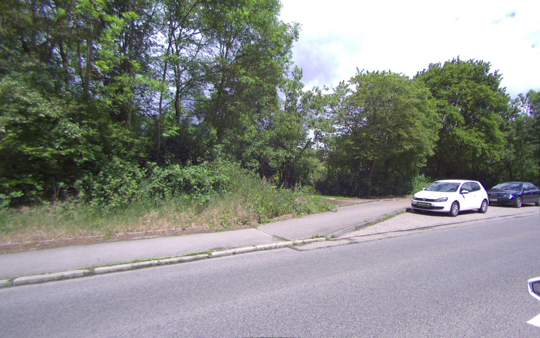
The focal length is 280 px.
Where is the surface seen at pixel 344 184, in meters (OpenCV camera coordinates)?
(6.73, 1.16, 25.83)

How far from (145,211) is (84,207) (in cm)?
146

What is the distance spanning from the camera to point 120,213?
7417 millimetres

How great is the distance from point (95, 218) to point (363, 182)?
23.2m

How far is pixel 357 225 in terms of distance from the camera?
8684mm

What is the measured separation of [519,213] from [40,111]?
1733 centimetres

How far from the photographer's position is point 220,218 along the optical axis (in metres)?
8.43

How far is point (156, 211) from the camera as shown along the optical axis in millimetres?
7926

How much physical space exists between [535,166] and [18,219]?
5647 centimetres

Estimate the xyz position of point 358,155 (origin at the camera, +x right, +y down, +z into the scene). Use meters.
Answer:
(7.61, -1.33, 24.43)

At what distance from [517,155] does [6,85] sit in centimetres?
5344

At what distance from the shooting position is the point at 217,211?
860 cm

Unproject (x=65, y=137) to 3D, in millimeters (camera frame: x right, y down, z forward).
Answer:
(-5529, -866, 7400)

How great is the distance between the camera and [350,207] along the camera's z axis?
1206cm

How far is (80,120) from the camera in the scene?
307 inches

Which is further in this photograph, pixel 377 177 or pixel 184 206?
pixel 377 177

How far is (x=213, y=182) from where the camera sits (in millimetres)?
9821

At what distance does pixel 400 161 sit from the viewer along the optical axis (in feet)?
99.5

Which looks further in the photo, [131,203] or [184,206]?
[184,206]

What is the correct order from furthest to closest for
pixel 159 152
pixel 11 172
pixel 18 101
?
pixel 159 152
pixel 11 172
pixel 18 101

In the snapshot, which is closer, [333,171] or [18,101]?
[18,101]

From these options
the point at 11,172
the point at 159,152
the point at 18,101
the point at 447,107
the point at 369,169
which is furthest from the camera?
the point at 447,107

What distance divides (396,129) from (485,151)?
47.4ft
